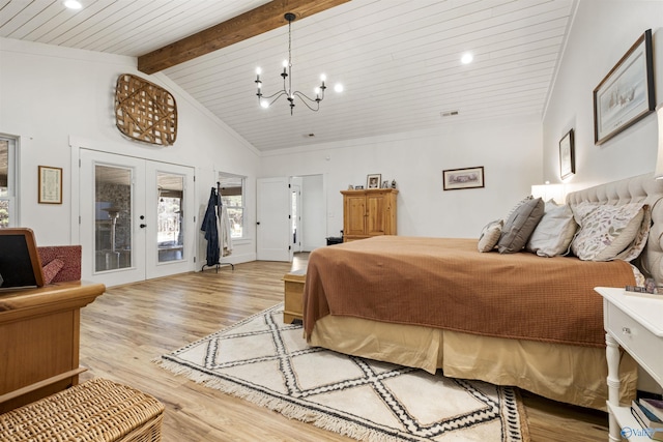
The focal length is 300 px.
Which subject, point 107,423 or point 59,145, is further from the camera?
point 59,145

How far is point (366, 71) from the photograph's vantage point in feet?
14.4

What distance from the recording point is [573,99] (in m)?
3.11

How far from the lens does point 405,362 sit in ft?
6.24

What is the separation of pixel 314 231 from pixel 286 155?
2.77m

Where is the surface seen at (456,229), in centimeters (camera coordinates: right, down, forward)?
(221, 15, 534)

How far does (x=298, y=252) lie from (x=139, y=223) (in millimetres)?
4527

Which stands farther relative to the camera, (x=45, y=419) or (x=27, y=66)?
(x=27, y=66)

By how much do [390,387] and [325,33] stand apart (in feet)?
13.1

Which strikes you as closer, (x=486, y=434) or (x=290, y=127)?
(x=486, y=434)

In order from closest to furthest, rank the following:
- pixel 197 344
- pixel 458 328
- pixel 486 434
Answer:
pixel 486 434 → pixel 458 328 → pixel 197 344

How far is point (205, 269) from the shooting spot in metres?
5.72

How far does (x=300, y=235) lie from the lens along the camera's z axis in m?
8.84

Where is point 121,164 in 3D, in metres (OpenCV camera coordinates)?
(-3.11, -0.84, 4.48)

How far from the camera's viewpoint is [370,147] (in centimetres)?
605

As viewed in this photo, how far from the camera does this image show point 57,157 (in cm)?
379

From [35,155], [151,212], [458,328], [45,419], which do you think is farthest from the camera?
[151,212]

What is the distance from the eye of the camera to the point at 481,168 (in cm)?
515

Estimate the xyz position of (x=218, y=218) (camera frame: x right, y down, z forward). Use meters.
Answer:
(-2.10, -0.04, 5.59)

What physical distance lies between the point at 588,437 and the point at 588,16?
10.8 ft

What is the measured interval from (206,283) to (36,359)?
375 cm

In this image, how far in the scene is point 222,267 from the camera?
19.5ft

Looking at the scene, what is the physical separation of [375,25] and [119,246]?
4689 millimetres
